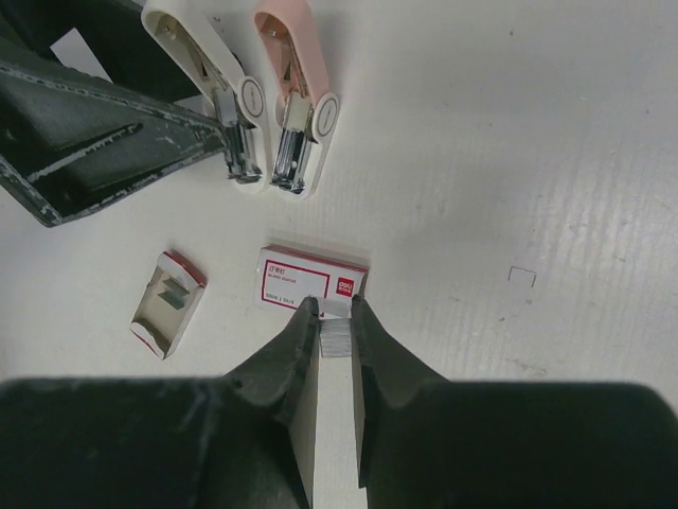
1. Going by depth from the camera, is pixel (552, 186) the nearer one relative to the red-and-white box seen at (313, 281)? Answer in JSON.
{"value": true}
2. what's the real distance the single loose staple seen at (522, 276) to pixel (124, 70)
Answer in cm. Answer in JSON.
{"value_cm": 25.1}
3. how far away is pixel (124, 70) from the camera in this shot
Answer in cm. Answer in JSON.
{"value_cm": 23.8}
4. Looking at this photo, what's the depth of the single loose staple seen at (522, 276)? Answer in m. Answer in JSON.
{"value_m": 0.212}
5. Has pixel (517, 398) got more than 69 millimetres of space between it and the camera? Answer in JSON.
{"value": false}
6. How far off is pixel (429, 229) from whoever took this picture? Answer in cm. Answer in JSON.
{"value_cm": 22.6}
